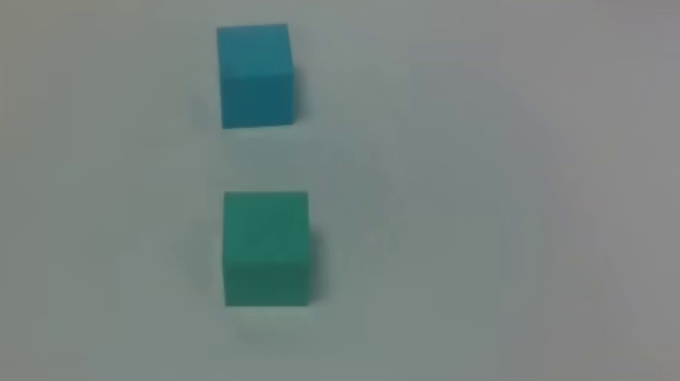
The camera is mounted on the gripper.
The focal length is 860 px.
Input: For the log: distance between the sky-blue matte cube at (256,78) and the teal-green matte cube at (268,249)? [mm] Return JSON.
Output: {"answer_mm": 113}
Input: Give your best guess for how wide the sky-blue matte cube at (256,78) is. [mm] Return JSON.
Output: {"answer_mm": 40}
